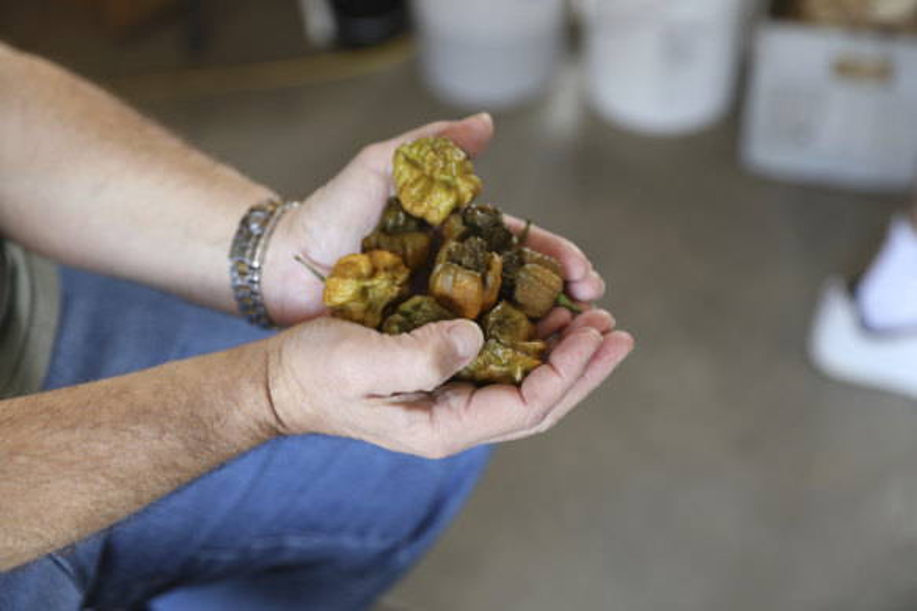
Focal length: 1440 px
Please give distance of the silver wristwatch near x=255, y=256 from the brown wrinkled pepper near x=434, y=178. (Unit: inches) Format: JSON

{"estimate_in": 4}

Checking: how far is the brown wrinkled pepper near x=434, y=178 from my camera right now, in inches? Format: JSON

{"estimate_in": 26}

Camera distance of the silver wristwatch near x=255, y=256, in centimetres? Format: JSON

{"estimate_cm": 71}

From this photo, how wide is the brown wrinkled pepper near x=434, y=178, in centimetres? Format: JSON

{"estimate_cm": 4}

